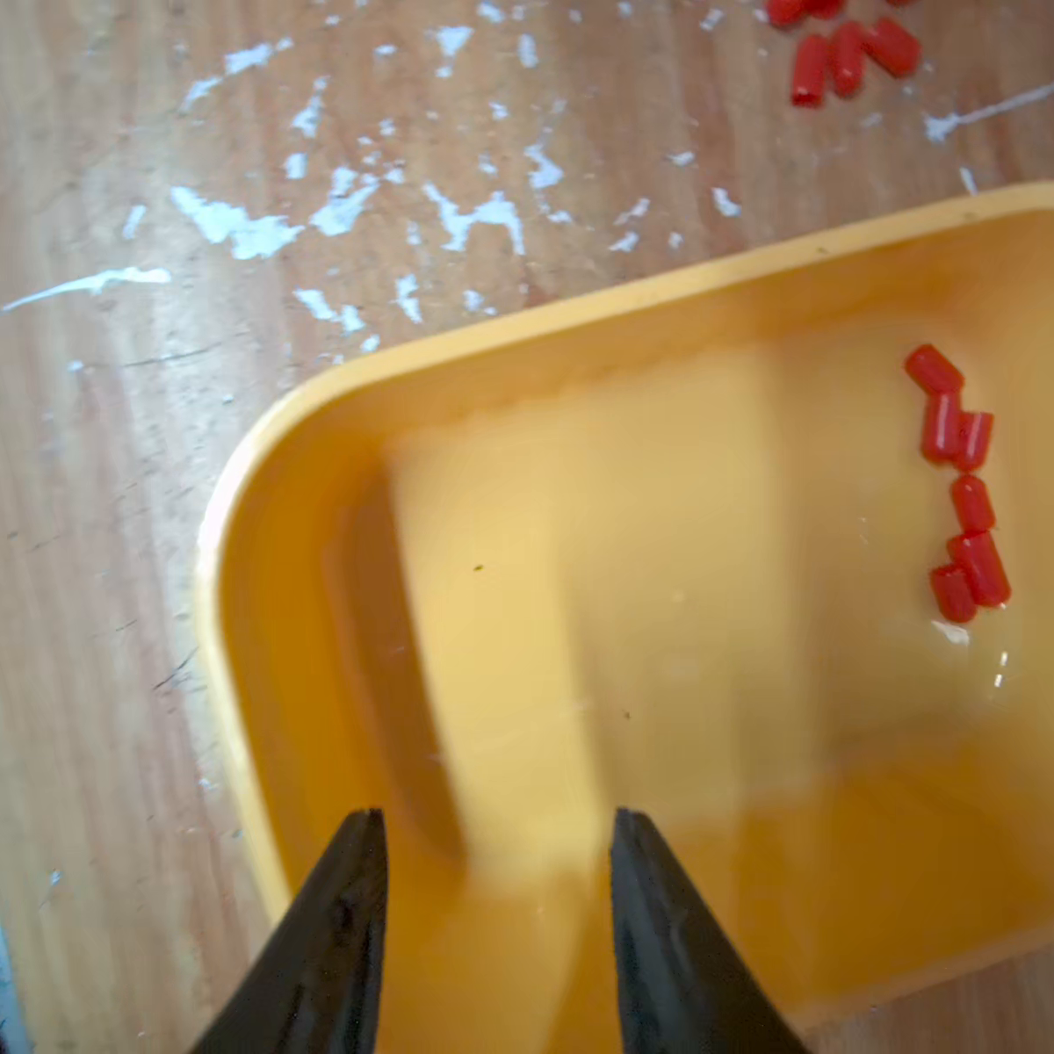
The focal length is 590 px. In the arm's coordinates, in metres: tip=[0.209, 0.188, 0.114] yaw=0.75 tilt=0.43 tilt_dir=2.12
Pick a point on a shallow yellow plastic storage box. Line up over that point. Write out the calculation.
Shallow yellow plastic storage box: at (573, 539)
Spot straight below the gripper: (491, 670)
Offset right in the image ~ 0.027 m
Offset up in the image ~ 0.041 m
Image right, in the arm's axes = (cos(yaw), sin(yaw)) = (cos(0.75), sin(0.75)) = (0.732, 0.682)
Image up, in the arm's axes = (-sin(yaw), cos(yaw)) = (-0.682, 0.732)
Move = offset right * image right + offset up * image up = 0.027 * (0.732, 0.682) + 0.041 * (-0.682, 0.732) = (-0.008, 0.048) m
Goal = tip + move = (0.209, 0.188) + (-0.008, 0.048) = (0.201, 0.236) m
Distance to move = sqrt((-0.008)**2 + 0.048**2) = 0.049 m
Lined up before moving (within 0.02 m)? 0.049 >= 0.02, so no
